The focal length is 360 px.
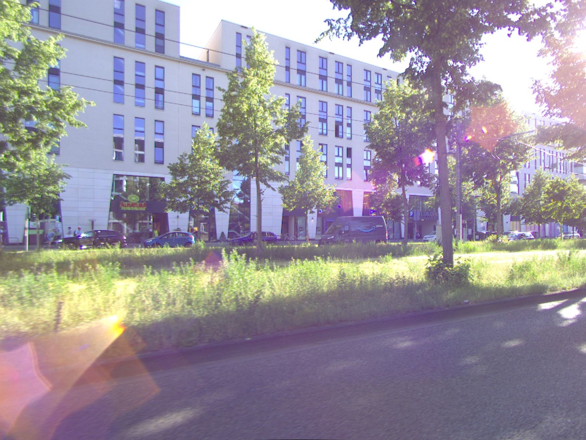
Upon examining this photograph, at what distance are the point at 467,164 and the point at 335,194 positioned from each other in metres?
11.2

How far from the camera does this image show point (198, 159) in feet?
89.1

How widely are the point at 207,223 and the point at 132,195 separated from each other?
8464mm

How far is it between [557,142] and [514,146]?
17.4 meters

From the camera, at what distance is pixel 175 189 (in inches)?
1036

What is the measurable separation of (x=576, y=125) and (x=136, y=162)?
37.1 metres

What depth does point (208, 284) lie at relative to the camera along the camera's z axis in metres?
6.84

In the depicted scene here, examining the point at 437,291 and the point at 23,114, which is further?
the point at 23,114

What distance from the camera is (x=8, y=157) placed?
1490 cm

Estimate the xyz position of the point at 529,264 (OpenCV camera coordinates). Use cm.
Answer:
(628, 113, 942)

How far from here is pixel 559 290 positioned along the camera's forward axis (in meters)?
7.75

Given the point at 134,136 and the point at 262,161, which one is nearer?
the point at 262,161

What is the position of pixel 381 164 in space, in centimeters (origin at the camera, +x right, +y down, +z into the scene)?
(548, -326, 2211)

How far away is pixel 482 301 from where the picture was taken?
6439mm

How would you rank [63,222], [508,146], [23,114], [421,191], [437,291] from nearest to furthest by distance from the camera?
[437,291]
[23,114]
[508,146]
[63,222]
[421,191]

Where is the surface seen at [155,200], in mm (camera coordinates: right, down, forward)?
(-14780, -1990, 39349)

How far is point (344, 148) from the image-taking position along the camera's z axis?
5154cm

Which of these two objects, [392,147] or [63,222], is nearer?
[392,147]

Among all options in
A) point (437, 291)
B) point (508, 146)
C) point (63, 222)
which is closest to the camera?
point (437, 291)

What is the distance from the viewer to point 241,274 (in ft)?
20.3

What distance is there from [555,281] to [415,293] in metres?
4.35

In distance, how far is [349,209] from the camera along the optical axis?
51741 mm

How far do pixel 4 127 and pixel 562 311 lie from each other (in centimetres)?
1801
